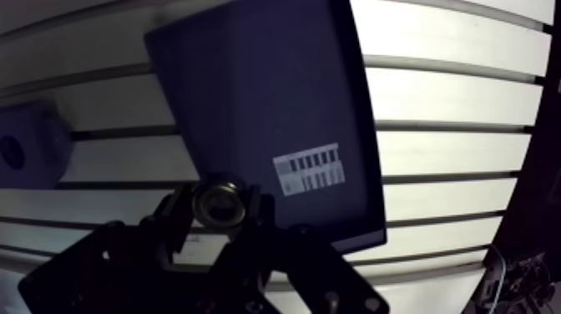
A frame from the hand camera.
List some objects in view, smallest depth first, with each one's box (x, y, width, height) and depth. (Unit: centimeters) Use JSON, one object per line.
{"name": "purple block with hole", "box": [0, 101, 73, 88], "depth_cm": 21.0}
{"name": "dark blue box", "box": [145, 0, 241, 252], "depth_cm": 21.8}

